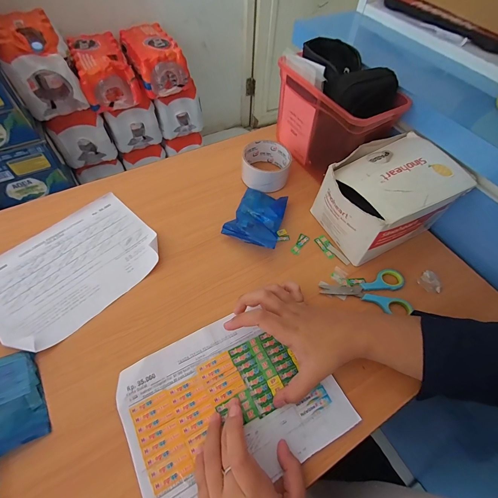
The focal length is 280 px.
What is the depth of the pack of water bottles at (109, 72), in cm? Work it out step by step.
Edges: (94, 34), (119, 110)
Physical size ≈ 31.0 cm
Size in pixels = √((119 - 94)² + (110 - 34)²) = 80 px
Distance = focal length × physical size / size in pixels = 280 × 31.0 / 80 = 108.5 cm
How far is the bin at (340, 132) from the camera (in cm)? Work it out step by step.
Edges: (278, 64), (412, 103)
Physical size ≈ 23.2 cm
Size in pixels = √((412 - 278)² + (103 - 64)²) = 140 px
Distance = focal length × physical size / size in pixels = 280 × 23.2 / 140 = 46.4 cm
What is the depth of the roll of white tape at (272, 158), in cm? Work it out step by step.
Edges: (266, 140), (266, 193)
Physical size ≈ 9.0 cm
Size in pixels = 193 - 140 = 53 px
Distance = focal length × physical size / size in pixels = 280 × 9.0 / 53 = 47.5 cm
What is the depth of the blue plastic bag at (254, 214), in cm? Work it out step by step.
Edges: (222, 226), (278, 240)
Physical size ≈ 8.7 cm
Size in pixels = √((278 - 222)² + (240 - 226)²) = 58 px
Distance = focal length × physical size / size in pixels = 280 × 8.7 / 58 = 42.0 cm
